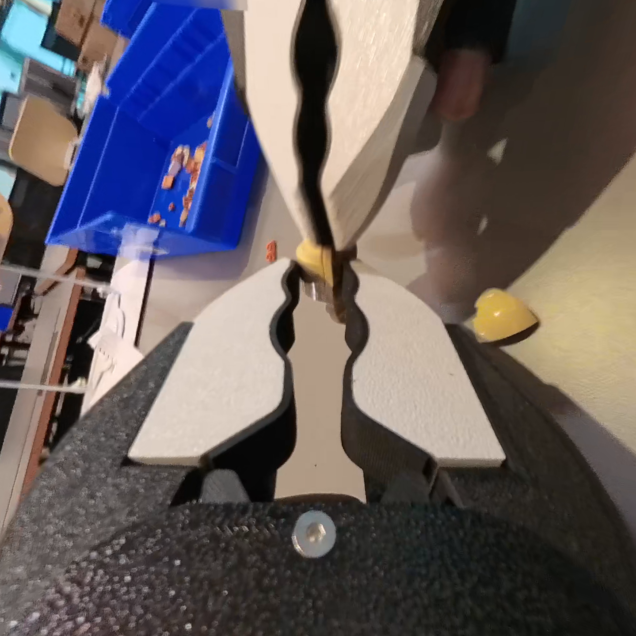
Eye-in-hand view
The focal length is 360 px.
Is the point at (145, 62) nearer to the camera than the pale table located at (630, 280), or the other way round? The pale table located at (630, 280), I think.
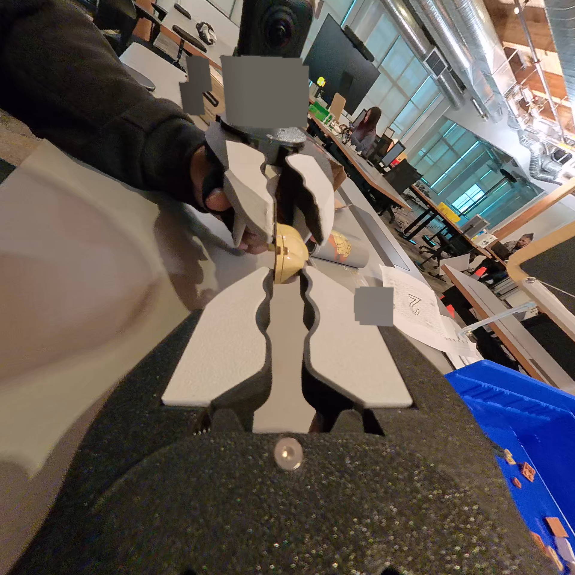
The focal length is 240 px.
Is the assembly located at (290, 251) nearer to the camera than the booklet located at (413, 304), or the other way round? The assembly, I think.
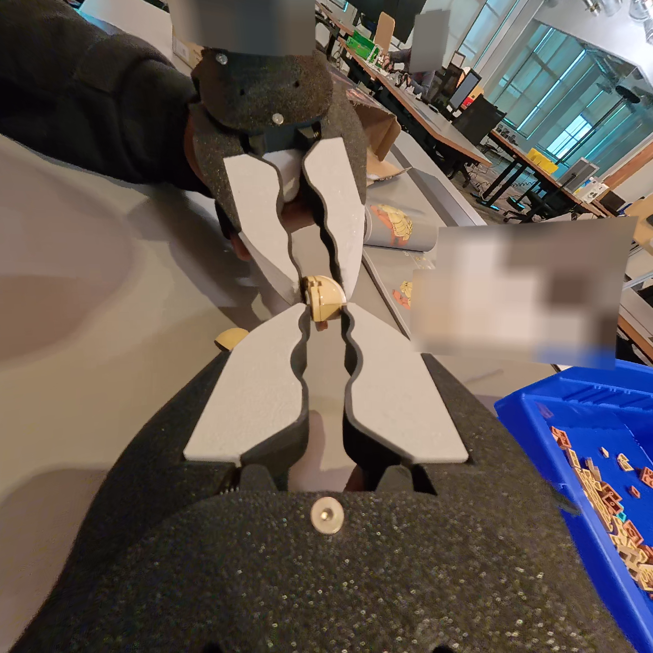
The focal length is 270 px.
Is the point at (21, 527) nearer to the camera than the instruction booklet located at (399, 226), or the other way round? The point at (21, 527), I think.
